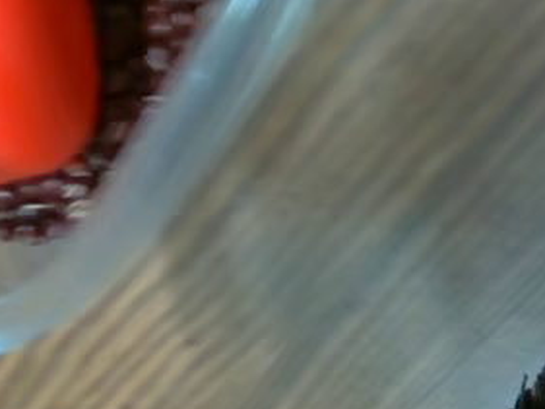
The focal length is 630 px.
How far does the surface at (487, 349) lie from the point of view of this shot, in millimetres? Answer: About 191 millimetres.
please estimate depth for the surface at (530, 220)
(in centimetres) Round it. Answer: About 18 centimetres.
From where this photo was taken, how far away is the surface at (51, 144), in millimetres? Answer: About 133 millimetres.
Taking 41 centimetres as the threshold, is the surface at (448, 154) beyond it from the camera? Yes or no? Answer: No.
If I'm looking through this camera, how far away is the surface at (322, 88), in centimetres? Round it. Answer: About 18 centimetres.
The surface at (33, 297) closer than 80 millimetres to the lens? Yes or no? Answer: No.
